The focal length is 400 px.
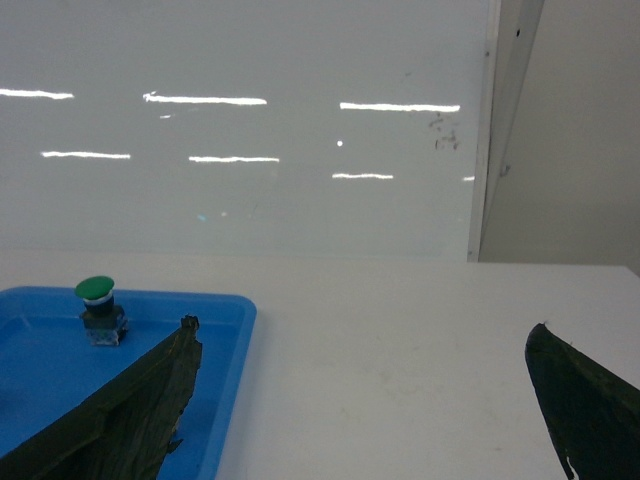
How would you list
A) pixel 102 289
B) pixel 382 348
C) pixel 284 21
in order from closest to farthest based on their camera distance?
pixel 102 289 → pixel 382 348 → pixel 284 21

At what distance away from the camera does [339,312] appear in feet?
1.770

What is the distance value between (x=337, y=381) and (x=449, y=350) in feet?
0.483

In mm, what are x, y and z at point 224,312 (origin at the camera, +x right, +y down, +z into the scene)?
(-126, 77, 495)

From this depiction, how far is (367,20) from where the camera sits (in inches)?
23.13

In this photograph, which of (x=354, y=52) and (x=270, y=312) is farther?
(x=354, y=52)

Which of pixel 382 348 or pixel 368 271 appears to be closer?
pixel 382 348

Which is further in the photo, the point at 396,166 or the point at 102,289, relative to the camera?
the point at 396,166

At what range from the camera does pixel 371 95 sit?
61.9cm

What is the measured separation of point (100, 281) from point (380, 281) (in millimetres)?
372

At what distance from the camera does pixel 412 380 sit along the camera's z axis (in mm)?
443

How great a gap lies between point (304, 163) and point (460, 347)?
14.10 inches

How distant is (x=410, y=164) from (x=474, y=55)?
0.189m

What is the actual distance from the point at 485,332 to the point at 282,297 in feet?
0.897

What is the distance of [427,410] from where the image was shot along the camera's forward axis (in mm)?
409

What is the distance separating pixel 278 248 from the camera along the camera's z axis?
0.671 m

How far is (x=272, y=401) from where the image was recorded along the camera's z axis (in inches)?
16.07

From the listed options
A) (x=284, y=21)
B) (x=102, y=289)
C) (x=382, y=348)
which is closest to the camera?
(x=102, y=289)

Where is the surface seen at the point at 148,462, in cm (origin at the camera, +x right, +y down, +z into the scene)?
(-3.6, 4.3, 8.1)

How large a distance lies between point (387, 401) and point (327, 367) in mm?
76

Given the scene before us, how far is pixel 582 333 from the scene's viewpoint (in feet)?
1.723

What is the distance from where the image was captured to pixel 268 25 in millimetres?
580

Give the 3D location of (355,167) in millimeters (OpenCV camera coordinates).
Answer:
(46, -134, 646)
